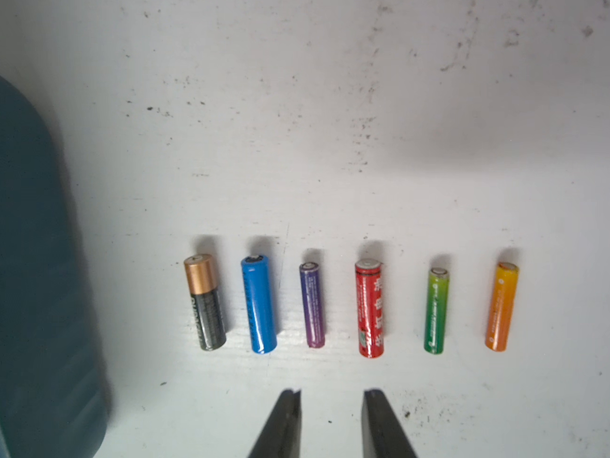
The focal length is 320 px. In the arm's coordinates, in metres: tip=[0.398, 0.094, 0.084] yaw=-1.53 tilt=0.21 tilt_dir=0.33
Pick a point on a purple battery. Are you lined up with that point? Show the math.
Purple battery: at (309, 268)
Spot straight below the gripper: (333, 288)
Error right in the image: about -0.012 m
Error up in the image: about 0.013 m
Image right, in the arm's axes = (cos(yaw), sin(yaw)) = (cos(-1.53), sin(-1.53)) = (0.041, -0.999)
Image up, in the arm's axes = (-sin(yaw), cos(yaw)) = (0.999, 0.041)
Move = error right * image right + error up * image up = -0.012 * (0.041, -0.999) + 0.013 * (0.999, 0.041) = (0.012, 0.013) m
New position = tip + move = (0.398, 0.094) + (0.012, 0.013) = (0.410, 0.107) m
Length of the move = sqrt(0.012^2 + 0.013^2) = 0.018 m
Lined up (within 0.02 m)? 0.018 < 0.02, so yes
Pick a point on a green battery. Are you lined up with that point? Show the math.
Green battery: at (438, 282)
Spot straight below the gripper: (333, 288)
Error right in the image: about 0.051 m
Error up in the image: about 0.008 m
Image right, in the arm's axes = (cos(yaw), sin(yaw)) = (cos(-1.53), sin(-1.53)) = (0.041, -0.999)
Image up, in the arm's axes = (-sin(yaw), cos(yaw)) = (0.999, 0.041)
Move = error right * image right + error up * image up = 0.051 * (0.041, -0.999) + 0.008 * (0.999, 0.041) = (0.010, -0.051) m
New position = tip + move = (0.398, 0.094) + (0.010, -0.051) = (0.408, 0.043) m
Length of the move = sqrt(0.010^2 + (-0.051)^2) = 0.052 m
Lined up (within 0.02 m)? 0.052 >= 0.02, so no
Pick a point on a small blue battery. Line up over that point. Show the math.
Small blue battery: at (255, 265)
Spot straight below the gripper: (333, 288)
Error right in the image: about -0.039 m
Error up in the image: about 0.016 m
Image right, in the arm's axes = (cos(yaw), sin(yaw)) = (cos(-1.53), sin(-1.53)) = (0.041, -0.999)
Image up, in the arm's axes = (-sin(yaw), cos(yaw)) = (0.999, 0.041)
Move = error right * image right + error up * image up = -0.039 * (0.041, -0.999) + 0.016 * (0.999, 0.041) = (0.014, 0.040) m
New position = tip + move = (0.398, 0.094) + (0.014, 0.040) = (0.412, 0.134) m
Length of the move = sqrt(0.014^2 + 0.040^2) = 0.042 m
Lined up already (within 0.02 m)? 0.042 >= 0.02, so no
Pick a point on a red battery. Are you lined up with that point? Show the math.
Red battery: at (368, 268)
Spot straight below the gripper: (333, 288)
Error right in the image: about 0.017 m
Error up in the image: about 0.015 m
Image right, in the arm's axes = (cos(yaw), sin(yaw)) = (cos(-1.53), sin(-1.53)) = (0.041, -0.999)
Image up, in the arm's axes = (-sin(yaw), cos(yaw)) = (0.999, 0.041)
Move = error right * image right + error up * image up = 0.017 * (0.041, -0.999) + 0.015 * (0.999, 0.041) = (0.016, -0.016) m
New position = tip + move = (0.398, 0.094) + (0.016, -0.016) = (0.414, 0.078) m
Length of the move = sqrt(0.016^2 + (-0.016)^2) = 0.023 m
Lined up (within 0.02 m)? 0.023 >= 0.02, so no
